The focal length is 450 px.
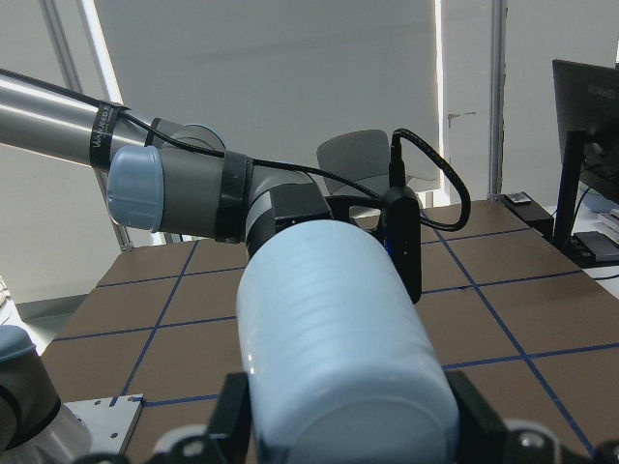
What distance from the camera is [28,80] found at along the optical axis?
46.2 cm

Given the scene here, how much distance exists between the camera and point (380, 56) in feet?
6.918

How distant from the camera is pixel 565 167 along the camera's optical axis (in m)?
1.121

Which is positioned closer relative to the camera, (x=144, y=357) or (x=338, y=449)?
(x=338, y=449)

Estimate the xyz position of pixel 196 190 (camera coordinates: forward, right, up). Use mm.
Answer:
(382, -97, 35)

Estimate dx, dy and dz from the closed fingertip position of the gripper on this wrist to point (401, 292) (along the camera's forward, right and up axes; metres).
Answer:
(0.001, 0.020, 0.036)

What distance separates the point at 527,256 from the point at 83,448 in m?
0.980

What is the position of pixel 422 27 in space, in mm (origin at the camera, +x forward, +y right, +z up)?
(2070, 510, 943)

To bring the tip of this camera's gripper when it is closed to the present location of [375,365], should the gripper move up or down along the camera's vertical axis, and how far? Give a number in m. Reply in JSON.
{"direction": "up", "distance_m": 0.021}

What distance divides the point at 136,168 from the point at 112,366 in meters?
0.674

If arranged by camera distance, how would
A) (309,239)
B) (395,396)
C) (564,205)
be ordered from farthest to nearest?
(564,205) > (309,239) > (395,396)

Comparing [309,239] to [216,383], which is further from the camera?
[216,383]

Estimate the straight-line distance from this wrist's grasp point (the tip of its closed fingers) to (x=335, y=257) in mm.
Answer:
49

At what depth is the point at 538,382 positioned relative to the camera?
0.711 metres

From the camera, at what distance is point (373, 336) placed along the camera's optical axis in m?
0.131

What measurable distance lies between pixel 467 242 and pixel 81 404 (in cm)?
94.6

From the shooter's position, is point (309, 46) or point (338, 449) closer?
point (338, 449)

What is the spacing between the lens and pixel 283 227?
0.259 m

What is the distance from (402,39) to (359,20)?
0.221 m

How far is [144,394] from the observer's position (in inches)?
32.04

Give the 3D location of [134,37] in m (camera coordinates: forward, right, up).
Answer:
(2.018, -0.793, 0.877)

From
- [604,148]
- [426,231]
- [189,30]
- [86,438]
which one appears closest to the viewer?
[86,438]

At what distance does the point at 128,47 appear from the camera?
2.038 meters

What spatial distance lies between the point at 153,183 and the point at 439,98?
2105 millimetres

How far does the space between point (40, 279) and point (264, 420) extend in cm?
303.4

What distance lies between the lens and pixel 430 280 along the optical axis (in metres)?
1.031

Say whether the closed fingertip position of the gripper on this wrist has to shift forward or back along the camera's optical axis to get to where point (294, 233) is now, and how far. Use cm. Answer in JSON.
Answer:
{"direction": "forward", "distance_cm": 2.1}
